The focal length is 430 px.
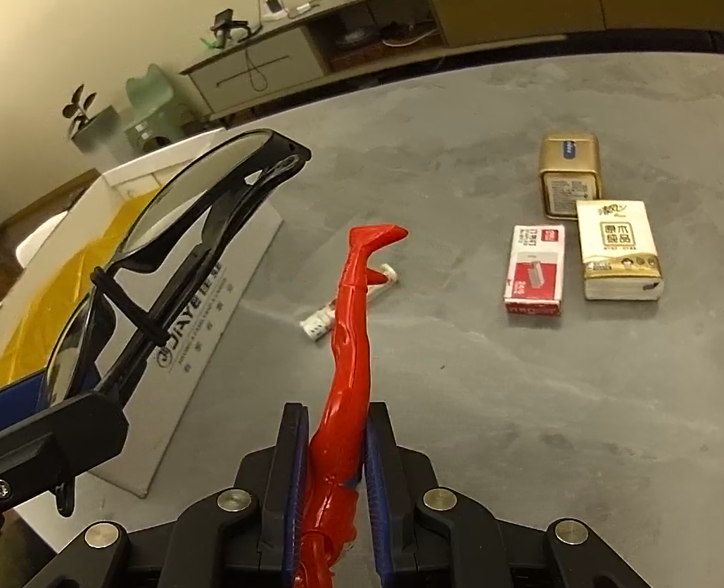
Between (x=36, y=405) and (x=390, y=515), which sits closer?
(x=390, y=515)

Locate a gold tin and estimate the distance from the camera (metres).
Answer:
(568, 174), 0.273 metres

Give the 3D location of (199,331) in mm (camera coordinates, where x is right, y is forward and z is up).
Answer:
(-133, 339, -31)

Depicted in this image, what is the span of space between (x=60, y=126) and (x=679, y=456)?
3.51m

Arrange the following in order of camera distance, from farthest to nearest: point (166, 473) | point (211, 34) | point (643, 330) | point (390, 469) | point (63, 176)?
1. point (63, 176)
2. point (211, 34)
3. point (166, 473)
4. point (643, 330)
5. point (390, 469)

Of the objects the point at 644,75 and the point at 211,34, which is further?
the point at 211,34

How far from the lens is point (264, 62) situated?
1.54 meters

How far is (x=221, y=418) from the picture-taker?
306 mm

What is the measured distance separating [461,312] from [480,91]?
1.098ft

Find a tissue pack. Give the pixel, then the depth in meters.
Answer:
[617, 250], 0.241 meters

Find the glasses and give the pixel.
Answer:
(188,230)

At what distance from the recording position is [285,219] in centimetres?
45.0

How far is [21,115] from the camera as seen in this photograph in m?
2.38

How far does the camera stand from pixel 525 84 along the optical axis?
1.510 feet

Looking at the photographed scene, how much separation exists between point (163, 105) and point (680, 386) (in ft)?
7.74

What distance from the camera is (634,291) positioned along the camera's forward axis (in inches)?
9.23

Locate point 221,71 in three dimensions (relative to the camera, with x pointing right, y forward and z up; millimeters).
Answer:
(-582, 1608, 956)

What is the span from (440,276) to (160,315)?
233mm

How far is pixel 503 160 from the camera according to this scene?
379 millimetres

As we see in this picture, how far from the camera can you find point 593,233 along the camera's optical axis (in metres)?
0.26
